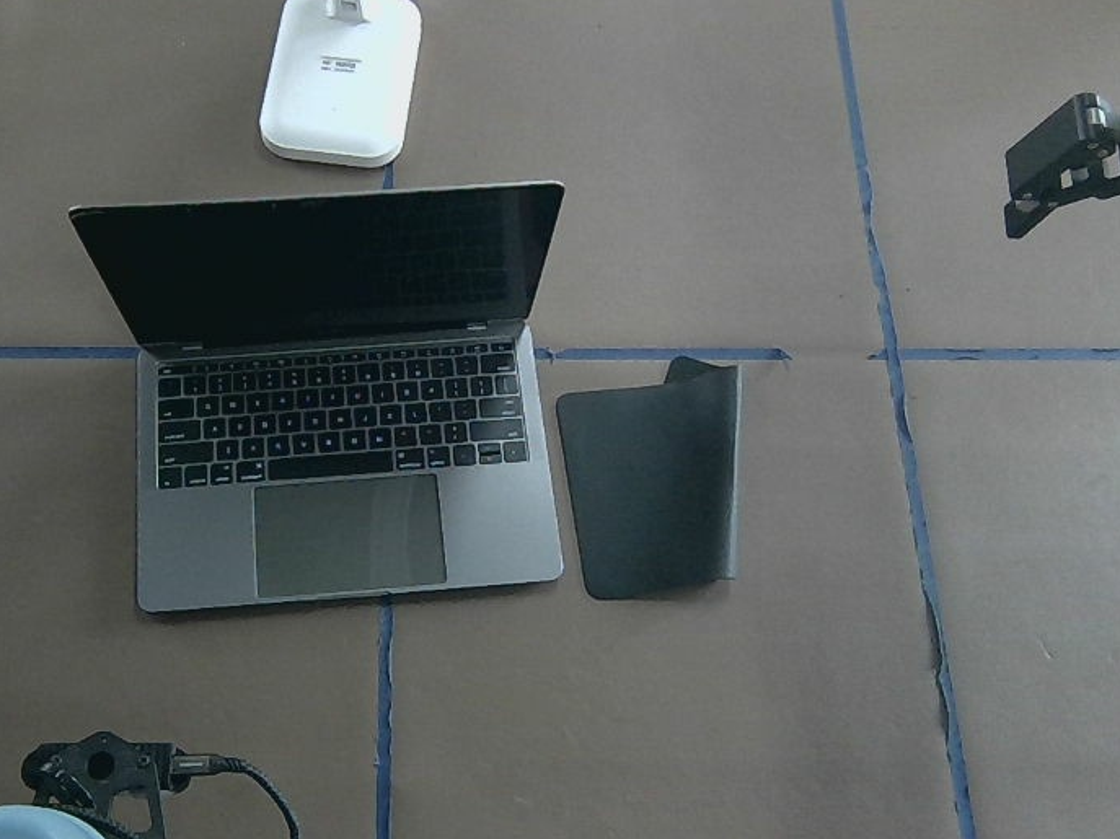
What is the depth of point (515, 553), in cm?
82.9
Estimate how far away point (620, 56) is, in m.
1.003
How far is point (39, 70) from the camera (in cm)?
98.8
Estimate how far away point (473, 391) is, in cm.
87.8
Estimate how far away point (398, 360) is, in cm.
88.8
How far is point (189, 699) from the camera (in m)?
0.799
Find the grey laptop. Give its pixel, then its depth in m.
(380, 357), 0.888 m
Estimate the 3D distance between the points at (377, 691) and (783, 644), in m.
0.293
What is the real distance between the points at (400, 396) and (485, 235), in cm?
15.3
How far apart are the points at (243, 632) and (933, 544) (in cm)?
51.4
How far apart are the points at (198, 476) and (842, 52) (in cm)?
67.7
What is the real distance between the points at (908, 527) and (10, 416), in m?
0.685
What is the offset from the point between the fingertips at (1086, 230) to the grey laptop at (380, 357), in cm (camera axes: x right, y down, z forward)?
-41.5, 4.7, 22.9
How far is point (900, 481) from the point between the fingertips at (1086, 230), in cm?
25.0
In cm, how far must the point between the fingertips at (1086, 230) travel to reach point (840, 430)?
25.4
